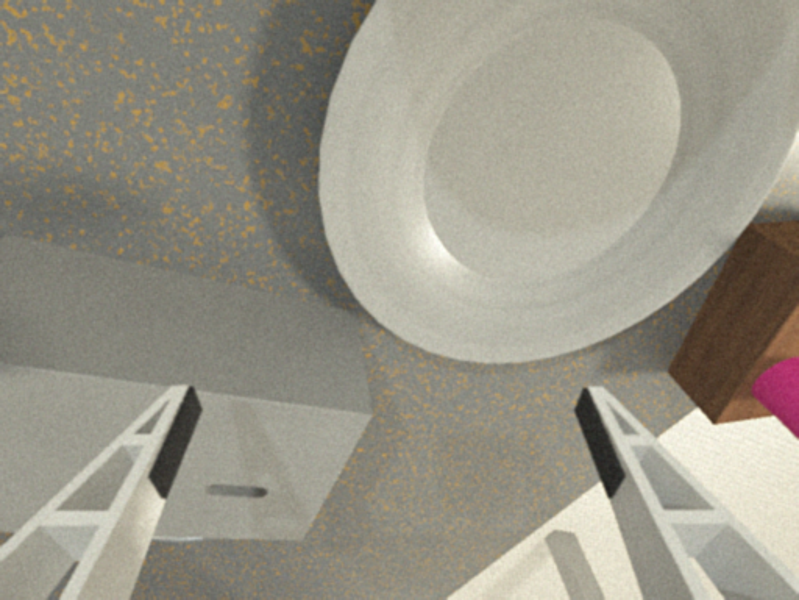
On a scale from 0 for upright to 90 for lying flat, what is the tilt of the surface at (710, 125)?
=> 68 deg
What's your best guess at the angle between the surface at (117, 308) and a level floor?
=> 90 deg
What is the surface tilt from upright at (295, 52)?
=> 90 deg
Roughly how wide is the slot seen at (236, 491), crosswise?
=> 0.8 centimetres
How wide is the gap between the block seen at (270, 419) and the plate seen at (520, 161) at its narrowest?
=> 1.2 centimetres
